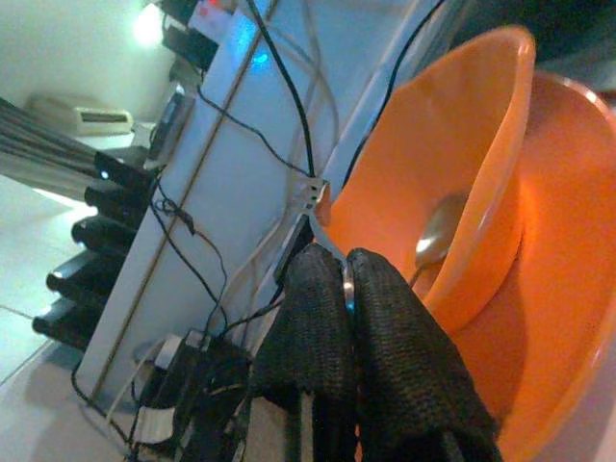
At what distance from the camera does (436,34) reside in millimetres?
466

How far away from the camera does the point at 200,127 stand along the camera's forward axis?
52.2 centimetres

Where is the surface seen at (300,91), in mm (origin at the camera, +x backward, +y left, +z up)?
(-529, 11, 196)

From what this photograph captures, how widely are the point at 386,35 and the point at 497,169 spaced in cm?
48.4

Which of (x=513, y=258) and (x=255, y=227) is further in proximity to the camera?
(x=255, y=227)

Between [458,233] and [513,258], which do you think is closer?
[458,233]

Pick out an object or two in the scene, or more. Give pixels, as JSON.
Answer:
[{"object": "orange bowl", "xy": [452, 173]}]

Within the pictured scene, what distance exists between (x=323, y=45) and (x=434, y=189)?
0.362 m

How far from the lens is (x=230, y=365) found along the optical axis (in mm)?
559

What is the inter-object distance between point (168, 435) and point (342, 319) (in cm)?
54.3

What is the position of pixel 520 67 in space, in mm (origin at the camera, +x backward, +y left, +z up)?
(-124, -68, 54)

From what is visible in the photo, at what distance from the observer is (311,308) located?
0.070 m

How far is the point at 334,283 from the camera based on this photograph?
7.8 cm

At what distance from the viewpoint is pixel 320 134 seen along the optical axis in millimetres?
556

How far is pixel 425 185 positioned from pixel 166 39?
490 millimetres

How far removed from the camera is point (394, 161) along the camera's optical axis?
26.4 cm

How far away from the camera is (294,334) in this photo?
0.066m

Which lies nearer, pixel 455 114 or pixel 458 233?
pixel 458 233
